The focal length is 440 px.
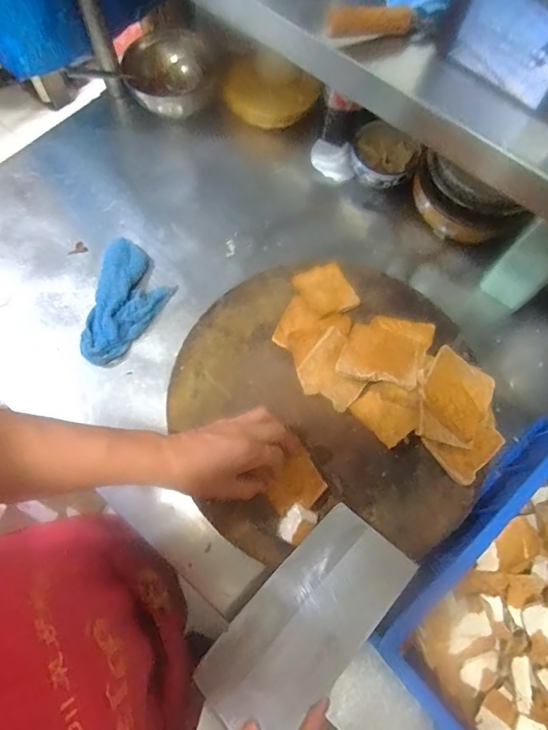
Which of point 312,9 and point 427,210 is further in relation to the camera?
point 427,210

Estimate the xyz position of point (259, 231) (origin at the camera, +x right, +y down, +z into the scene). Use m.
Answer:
(-0.025, -0.230, 0.747)

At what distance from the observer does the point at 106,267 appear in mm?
691

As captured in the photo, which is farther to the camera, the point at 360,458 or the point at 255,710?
the point at 360,458

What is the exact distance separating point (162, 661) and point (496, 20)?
761 mm

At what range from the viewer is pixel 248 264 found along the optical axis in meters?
0.723

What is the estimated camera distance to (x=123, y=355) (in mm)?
656

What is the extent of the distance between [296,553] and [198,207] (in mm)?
569

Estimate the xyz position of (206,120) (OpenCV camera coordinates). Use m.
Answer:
(-0.123, -0.448, 0.797)

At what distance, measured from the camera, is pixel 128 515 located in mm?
571

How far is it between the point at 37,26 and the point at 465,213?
0.724 meters

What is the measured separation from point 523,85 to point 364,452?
420 millimetres

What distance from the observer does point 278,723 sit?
0.401 meters

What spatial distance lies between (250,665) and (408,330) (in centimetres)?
42.5

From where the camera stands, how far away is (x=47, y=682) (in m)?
0.273

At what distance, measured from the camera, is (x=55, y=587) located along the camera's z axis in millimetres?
340

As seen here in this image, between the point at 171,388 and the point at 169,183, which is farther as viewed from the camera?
the point at 169,183

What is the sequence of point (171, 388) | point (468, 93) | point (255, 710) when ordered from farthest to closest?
point (171, 388)
point (468, 93)
point (255, 710)

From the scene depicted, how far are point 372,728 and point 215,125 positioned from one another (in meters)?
0.936

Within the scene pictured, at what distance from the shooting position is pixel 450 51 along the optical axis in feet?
1.451

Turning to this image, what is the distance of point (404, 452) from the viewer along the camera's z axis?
1.816ft

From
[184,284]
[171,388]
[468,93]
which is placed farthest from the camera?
[184,284]

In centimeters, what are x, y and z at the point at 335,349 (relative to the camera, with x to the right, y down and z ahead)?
(8.0, -2.1, 56.5)
